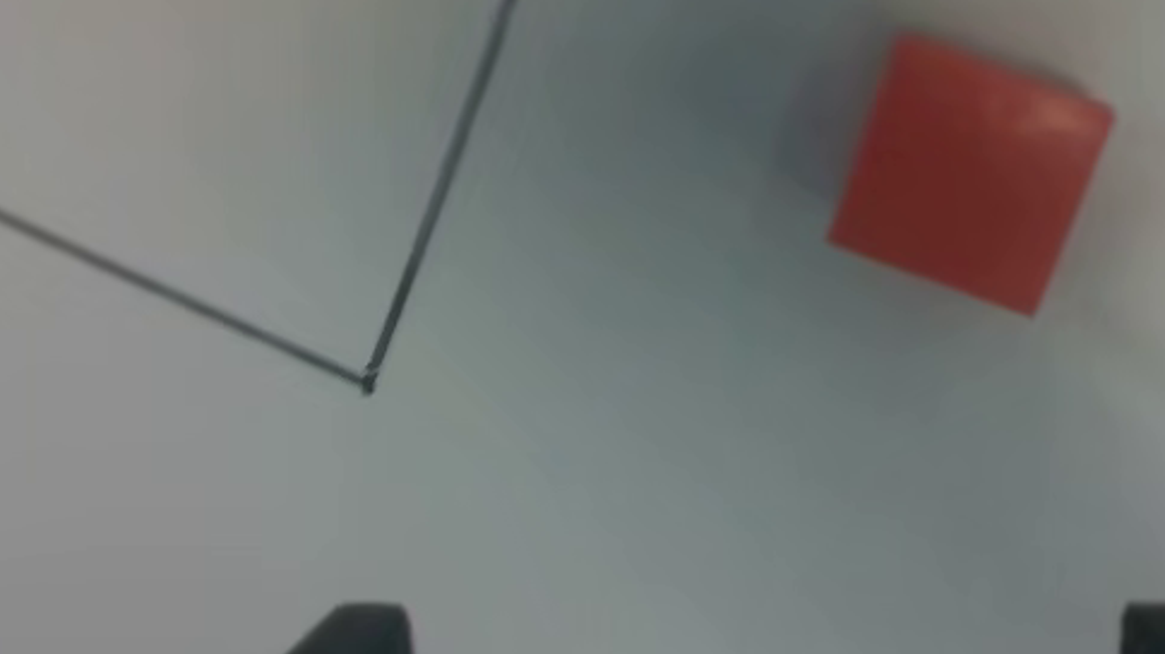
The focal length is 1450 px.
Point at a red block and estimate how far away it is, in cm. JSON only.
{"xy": [976, 159], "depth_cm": 25.9}
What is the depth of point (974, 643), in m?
0.316
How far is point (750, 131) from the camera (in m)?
0.295
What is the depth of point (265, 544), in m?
0.338
